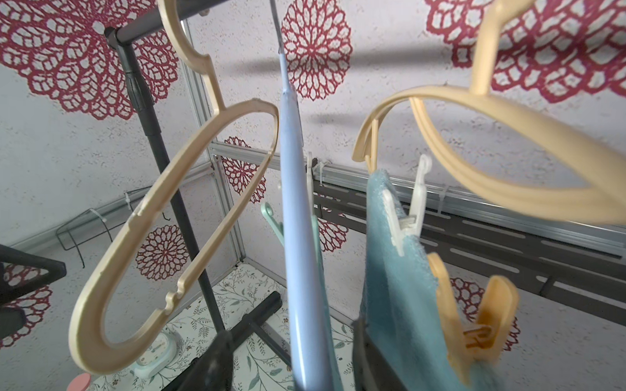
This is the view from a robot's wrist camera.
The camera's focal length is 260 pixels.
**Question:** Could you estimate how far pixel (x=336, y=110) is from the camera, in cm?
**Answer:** 51.4 cm

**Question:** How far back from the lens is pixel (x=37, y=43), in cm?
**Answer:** 48.6 cm

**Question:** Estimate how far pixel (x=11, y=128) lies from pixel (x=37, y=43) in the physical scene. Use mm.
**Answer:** 169 mm

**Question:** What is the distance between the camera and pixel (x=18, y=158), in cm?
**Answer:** 49.4 cm

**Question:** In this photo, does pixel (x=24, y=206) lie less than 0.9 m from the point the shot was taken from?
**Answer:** Yes

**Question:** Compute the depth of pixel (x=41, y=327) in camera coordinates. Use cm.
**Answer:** 57.9 cm

